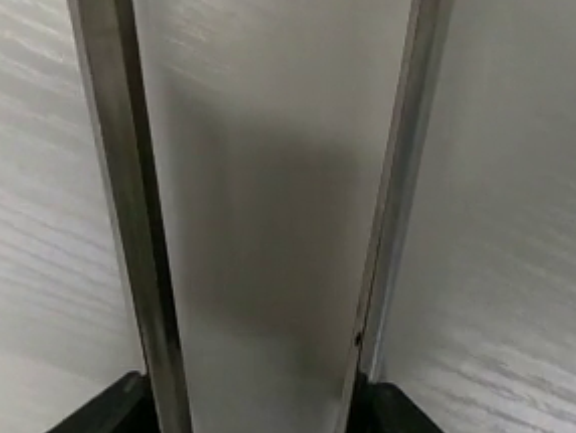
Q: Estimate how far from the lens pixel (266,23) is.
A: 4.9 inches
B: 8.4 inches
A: A
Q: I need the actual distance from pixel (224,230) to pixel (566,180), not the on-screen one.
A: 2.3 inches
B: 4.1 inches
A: A
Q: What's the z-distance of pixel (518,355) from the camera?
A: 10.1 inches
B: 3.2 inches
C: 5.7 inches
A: C
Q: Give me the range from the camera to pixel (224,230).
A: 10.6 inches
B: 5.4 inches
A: B
